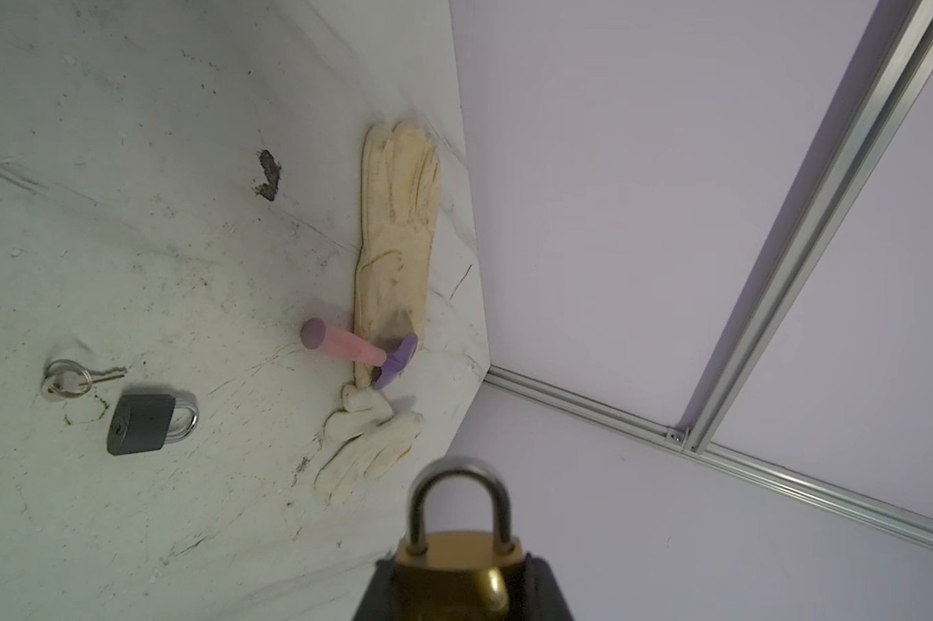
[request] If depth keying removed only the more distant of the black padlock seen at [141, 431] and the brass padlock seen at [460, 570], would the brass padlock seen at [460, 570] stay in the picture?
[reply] Yes
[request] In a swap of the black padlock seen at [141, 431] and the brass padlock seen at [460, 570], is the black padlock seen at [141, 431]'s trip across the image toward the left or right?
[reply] Right
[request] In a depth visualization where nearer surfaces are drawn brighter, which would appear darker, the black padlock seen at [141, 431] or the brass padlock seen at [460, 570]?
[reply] The black padlock
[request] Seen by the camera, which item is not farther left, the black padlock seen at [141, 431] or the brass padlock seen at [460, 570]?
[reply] The brass padlock
